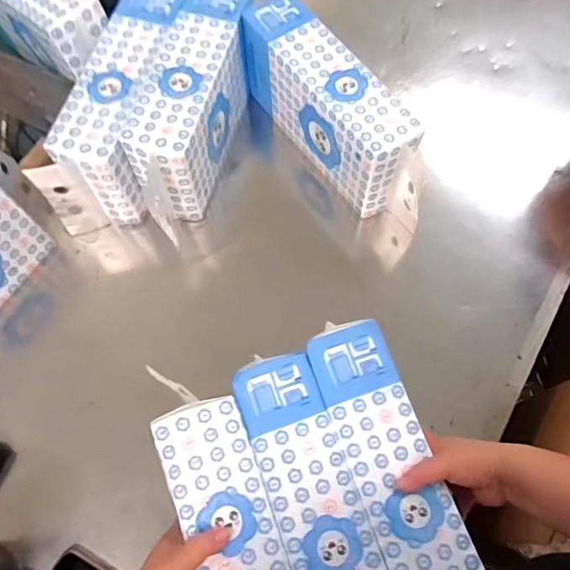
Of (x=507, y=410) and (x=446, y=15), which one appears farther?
(x=446, y=15)

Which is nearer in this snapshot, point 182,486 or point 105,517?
point 182,486

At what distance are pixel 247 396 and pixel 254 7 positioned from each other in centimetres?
57.7

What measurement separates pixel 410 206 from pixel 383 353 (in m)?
0.284

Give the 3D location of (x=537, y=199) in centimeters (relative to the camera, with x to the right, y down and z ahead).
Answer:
(43.3, -14.7, 83.1)

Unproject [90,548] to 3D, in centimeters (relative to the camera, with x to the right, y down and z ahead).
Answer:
(-24.3, 33.1, 62.0)

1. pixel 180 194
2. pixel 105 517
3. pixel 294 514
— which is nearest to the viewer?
pixel 294 514

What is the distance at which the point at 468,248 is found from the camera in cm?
80.4

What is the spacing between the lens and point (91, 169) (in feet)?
2.215

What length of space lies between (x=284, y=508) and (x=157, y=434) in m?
0.148

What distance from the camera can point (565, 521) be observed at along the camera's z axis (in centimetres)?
43.0

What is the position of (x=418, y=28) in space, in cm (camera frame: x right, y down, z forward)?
(25.5, -48.7, 95.5)

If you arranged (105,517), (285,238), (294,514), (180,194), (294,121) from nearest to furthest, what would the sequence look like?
1. (294,514)
2. (105,517)
3. (180,194)
4. (294,121)
5. (285,238)

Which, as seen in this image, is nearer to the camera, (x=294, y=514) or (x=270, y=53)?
(x=294, y=514)

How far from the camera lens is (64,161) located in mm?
673

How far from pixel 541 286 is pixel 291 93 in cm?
48.4

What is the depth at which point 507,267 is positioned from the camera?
0.781 metres

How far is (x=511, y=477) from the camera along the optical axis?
0.461m

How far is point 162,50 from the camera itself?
2.388ft

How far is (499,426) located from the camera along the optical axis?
0.649 metres

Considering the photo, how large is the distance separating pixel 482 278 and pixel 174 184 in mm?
496

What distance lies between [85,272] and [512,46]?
0.878 meters

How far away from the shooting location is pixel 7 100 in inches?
37.26
